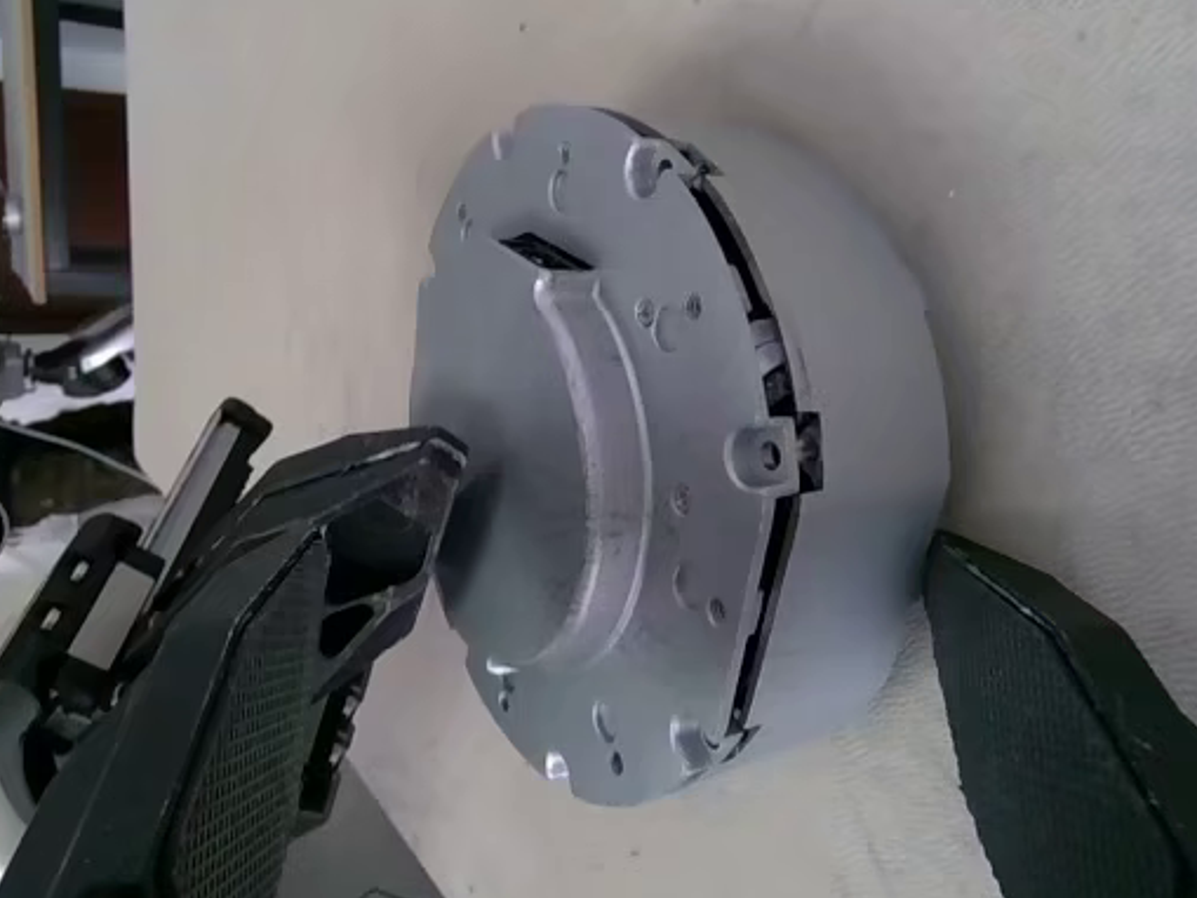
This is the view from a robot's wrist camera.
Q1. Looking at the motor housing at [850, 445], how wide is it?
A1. 6.1 cm.

